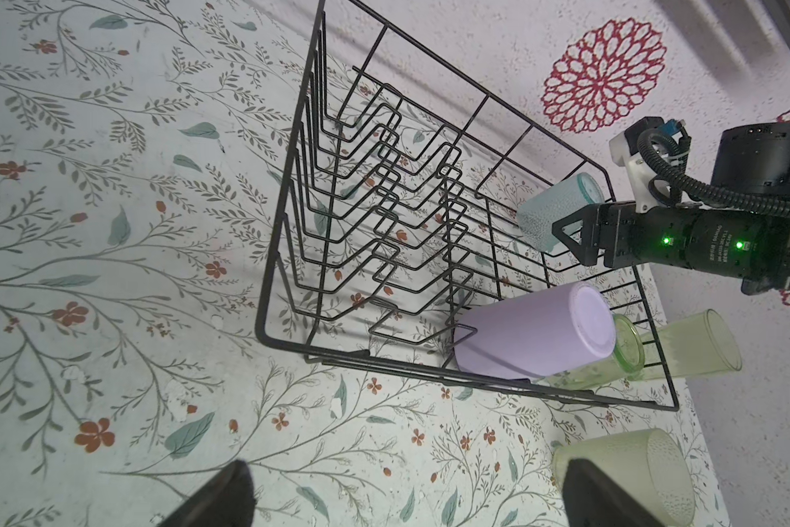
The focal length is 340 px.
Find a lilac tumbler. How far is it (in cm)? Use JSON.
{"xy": [545, 332], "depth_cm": 27.9}
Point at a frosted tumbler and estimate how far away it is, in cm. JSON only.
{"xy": [641, 458], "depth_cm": 31.9}
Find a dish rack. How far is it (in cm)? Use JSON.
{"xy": [410, 171], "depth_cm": 46.6}
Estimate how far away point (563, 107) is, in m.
0.572
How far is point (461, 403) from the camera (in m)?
0.369
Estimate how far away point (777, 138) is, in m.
0.273
